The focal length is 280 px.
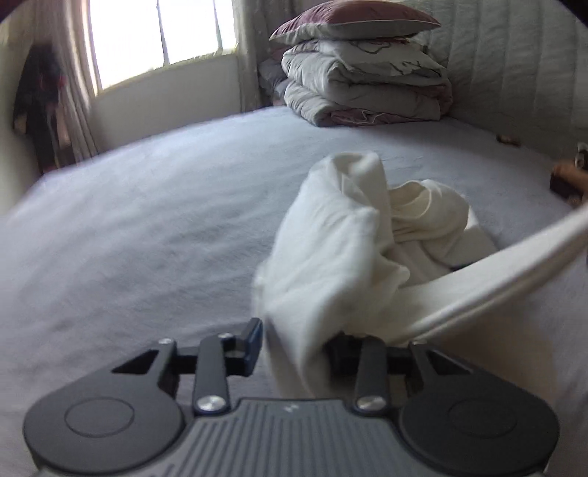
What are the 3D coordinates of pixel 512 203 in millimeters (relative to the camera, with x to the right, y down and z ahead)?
(356, -88, 328)

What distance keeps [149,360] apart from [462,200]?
28.7cm

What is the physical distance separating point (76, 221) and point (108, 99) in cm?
208.6

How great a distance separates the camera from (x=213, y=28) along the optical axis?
68.40 inches

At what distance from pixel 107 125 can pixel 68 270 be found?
2.29 meters

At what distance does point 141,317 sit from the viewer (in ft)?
0.77

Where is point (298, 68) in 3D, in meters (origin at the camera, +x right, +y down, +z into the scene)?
(0.027, -0.736, 0.881)

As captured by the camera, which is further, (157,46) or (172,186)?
(157,46)

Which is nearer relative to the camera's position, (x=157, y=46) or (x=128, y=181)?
(x=128, y=181)

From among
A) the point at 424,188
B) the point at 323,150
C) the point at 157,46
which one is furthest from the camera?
the point at 157,46

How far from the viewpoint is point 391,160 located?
48.9 centimetres

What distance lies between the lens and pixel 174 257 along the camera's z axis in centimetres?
30.8

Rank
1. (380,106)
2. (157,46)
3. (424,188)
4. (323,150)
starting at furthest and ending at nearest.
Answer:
1. (157,46)
2. (380,106)
3. (323,150)
4. (424,188)

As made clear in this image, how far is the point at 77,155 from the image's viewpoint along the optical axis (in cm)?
166.5

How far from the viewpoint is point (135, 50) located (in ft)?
5.21

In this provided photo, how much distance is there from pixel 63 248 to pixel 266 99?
83.32 inches

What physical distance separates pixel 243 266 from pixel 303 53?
1.03m

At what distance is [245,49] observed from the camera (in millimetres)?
1732

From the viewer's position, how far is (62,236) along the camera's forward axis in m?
0.43

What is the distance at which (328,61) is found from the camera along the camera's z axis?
2.216ft

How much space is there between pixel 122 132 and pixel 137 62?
66.8cm

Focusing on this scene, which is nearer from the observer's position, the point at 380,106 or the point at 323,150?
the point at 323,150

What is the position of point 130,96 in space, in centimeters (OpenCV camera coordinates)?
(-138.5, -139.7, 175.5)
